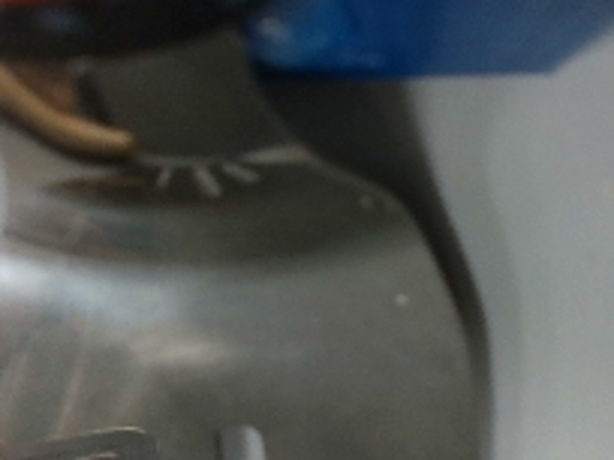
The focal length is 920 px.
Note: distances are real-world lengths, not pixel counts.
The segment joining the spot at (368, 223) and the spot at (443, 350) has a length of 0.013 m.
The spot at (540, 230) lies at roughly 0.076 m from the camera.
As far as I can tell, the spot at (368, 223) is 0.074 m from the camera.
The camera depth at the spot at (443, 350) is 0.078 m.
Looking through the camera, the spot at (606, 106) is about 0.072 m away.
